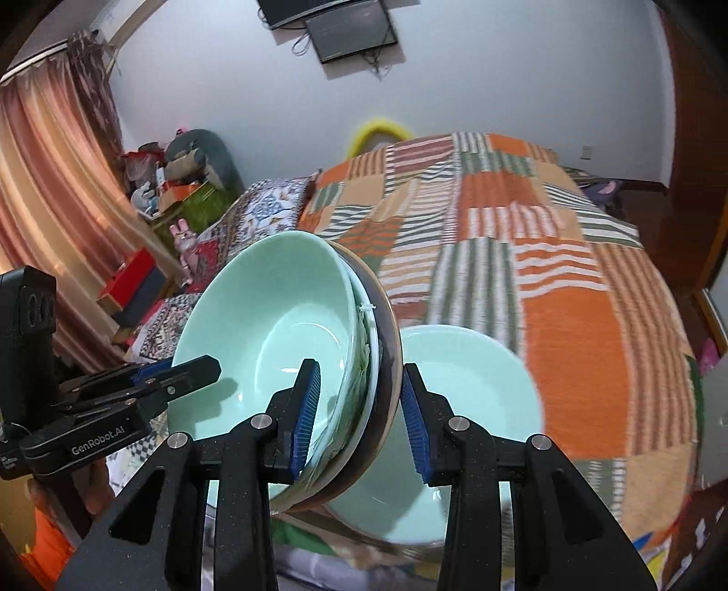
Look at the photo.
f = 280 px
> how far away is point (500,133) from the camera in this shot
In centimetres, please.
118.4
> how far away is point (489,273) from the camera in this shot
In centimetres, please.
30.7
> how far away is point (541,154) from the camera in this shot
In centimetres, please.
55.6
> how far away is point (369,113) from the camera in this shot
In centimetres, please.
124.2
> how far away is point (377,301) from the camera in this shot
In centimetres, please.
12.0
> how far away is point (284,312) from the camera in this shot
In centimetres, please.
17.7
